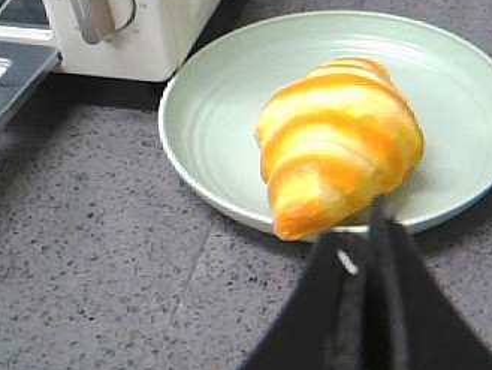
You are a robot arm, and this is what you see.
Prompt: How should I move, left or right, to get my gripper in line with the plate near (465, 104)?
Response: right

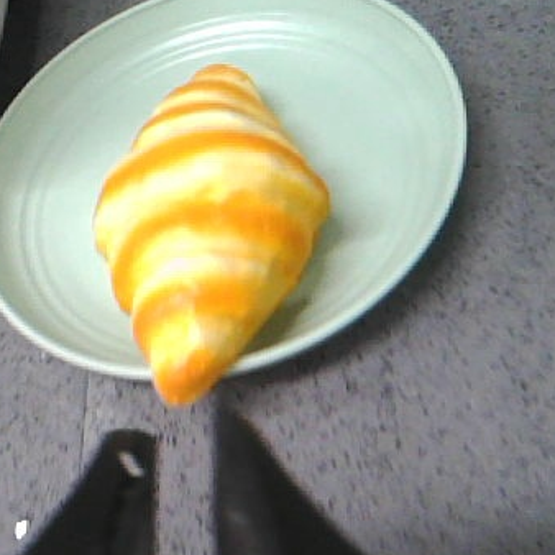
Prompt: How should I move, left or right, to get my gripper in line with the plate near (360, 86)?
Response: right

